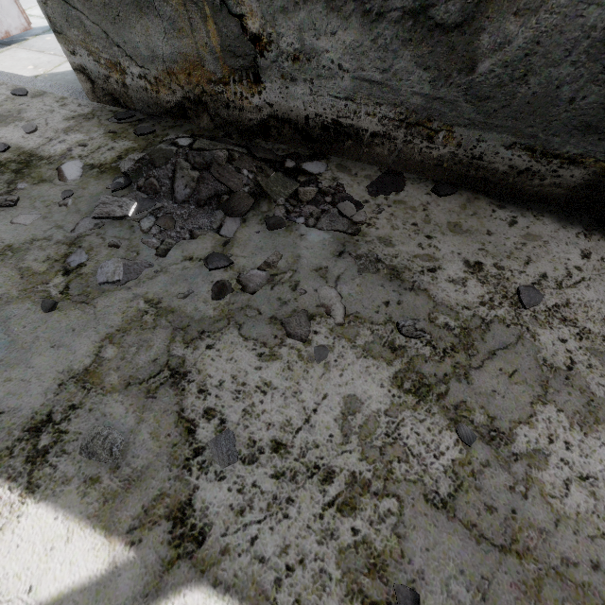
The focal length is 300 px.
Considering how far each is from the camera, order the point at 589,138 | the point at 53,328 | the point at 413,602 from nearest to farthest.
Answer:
the point at 413,602 < the point at 53,328 < the point at 589,138

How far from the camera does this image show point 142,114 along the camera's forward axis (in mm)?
3104

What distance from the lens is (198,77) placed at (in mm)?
2625

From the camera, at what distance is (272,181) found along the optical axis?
2.48 meters

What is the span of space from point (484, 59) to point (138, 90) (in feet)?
9.74

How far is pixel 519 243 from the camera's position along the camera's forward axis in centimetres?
224

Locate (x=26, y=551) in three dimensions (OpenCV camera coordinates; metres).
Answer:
(-1.16, 1.05, 1.28)

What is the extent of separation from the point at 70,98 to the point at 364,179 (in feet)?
10.9

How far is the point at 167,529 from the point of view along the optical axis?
1320 mm

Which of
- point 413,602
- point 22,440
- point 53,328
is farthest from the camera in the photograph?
point 53,328

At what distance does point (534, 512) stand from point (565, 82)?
7.93 feet

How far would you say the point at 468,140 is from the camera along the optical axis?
2.29 m

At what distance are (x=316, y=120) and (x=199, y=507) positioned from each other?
2809 millimetres

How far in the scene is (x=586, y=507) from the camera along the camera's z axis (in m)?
1.38

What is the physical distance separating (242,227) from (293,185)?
605mm

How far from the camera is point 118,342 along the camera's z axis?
178 centimetres

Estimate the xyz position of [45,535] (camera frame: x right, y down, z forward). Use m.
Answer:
(-1.11, 1.01, 1.30)

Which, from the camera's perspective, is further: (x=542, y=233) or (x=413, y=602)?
(x=542, y=233)

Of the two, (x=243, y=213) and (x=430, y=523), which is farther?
(x=243, y=213)

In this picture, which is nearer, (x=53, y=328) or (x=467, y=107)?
(x=53, y=328)

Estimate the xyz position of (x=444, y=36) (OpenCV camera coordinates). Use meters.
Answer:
(0.88, -1.65, 1.88)

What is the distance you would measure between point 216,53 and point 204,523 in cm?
316

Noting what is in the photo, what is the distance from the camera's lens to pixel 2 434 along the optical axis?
1.51 m
